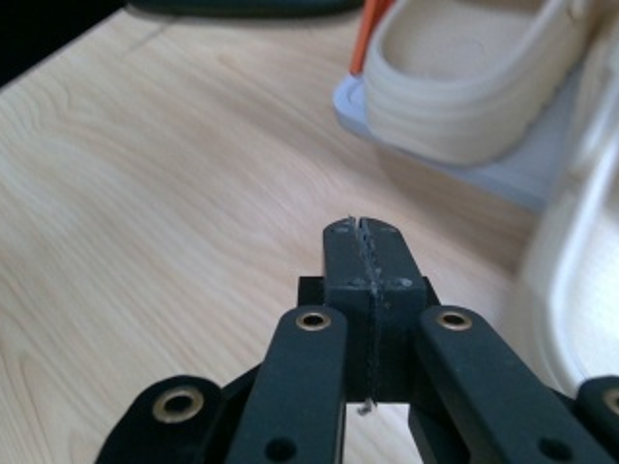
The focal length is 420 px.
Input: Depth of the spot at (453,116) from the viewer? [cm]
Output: 18.2 cm
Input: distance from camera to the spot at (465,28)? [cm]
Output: 22.4 cm
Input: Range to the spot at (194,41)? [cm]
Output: 35.6 cm
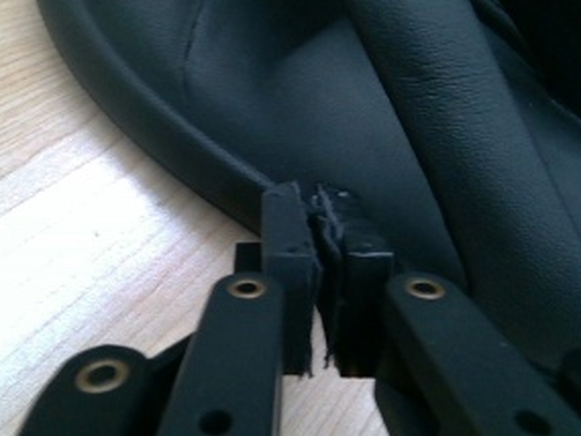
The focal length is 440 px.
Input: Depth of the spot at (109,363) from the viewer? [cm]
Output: 5.9 cm
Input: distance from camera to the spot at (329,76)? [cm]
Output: 13.4 cm
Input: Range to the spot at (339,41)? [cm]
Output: 14.2 cm
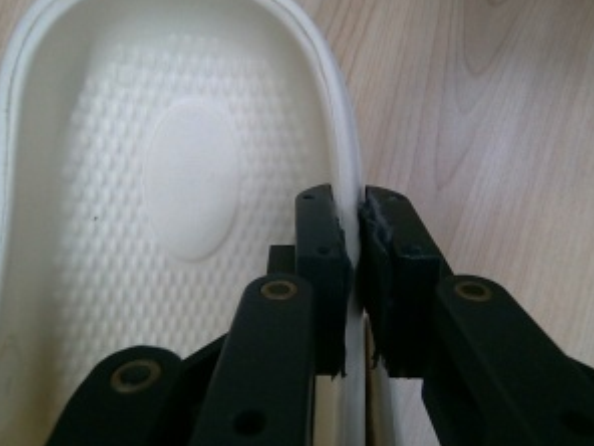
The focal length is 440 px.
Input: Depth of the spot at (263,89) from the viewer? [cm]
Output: 12.8 cm
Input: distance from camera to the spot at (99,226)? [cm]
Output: 12.7 cm
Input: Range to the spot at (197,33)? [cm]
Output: 11.5 cm
